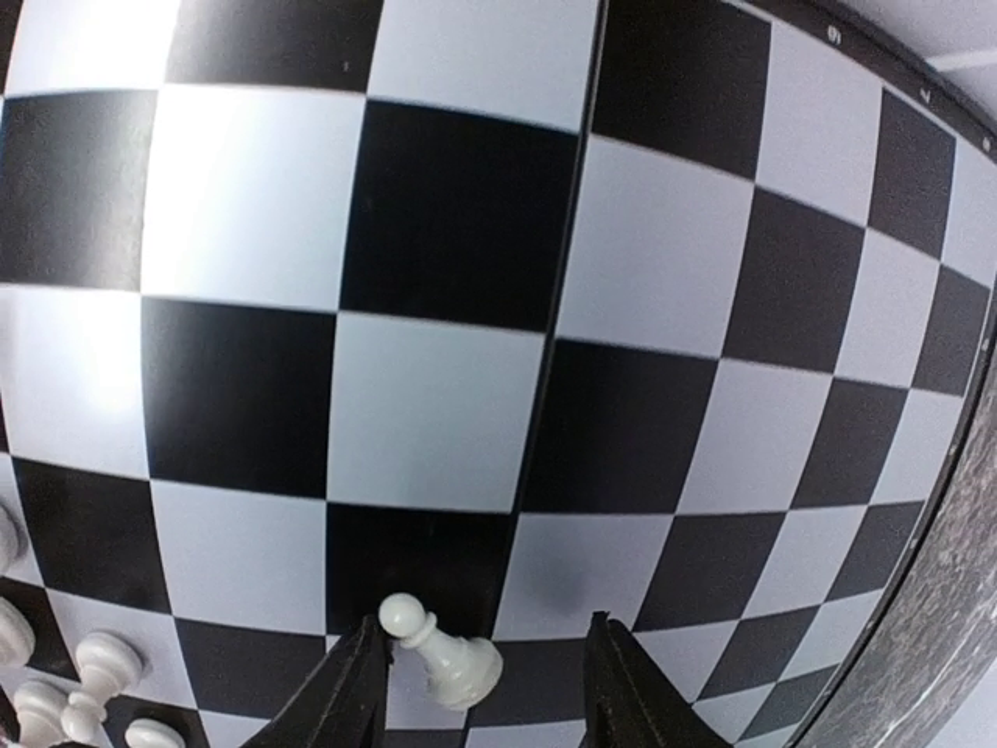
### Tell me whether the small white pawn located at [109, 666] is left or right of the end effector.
left

